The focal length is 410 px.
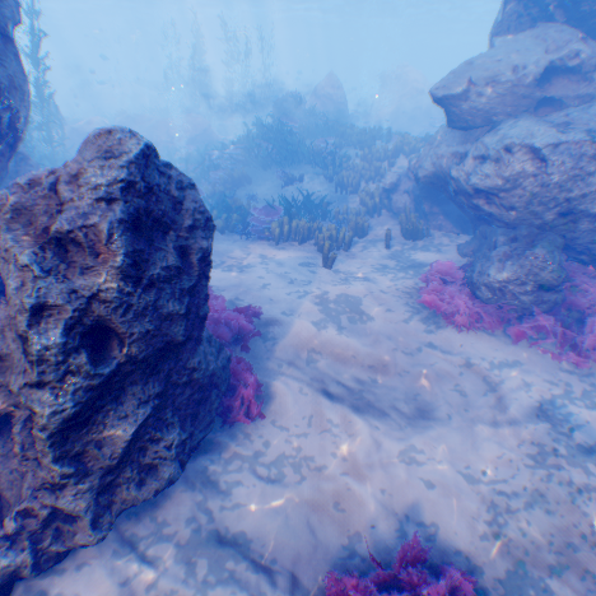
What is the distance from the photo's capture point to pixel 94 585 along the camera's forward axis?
13.9 feet

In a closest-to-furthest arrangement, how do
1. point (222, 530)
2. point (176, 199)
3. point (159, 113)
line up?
1. point (176, 199)
2. point (222, 530)
3. point (159, 113)

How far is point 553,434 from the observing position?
630 cm

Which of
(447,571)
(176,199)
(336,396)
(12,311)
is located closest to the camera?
(12,311)

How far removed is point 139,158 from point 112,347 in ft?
5.79

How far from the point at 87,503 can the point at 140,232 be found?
258cm

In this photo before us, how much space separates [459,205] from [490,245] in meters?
1.36

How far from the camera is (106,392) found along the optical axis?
3854 mm

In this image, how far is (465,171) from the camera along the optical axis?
8.98 meters

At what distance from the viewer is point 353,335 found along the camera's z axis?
7752 millimetres

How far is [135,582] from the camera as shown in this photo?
14.1 ft

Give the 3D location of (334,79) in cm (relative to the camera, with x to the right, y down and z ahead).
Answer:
(230, -1395, 2508)

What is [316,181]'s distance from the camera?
50.5 feet

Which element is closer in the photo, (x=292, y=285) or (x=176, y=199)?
(x=176, y=199)

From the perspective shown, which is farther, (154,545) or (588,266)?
(588,266)

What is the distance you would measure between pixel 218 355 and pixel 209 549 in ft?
7.43

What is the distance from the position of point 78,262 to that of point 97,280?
0.76ft

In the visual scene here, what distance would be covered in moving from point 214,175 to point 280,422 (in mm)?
11952

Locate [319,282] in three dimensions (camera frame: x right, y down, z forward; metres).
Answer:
(0.48, -0.40, 9.34)

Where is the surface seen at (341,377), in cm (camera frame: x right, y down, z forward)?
(74, 131, 695)

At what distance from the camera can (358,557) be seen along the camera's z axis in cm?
483

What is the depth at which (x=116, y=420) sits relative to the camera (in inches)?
156

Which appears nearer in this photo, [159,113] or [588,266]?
[588,266]
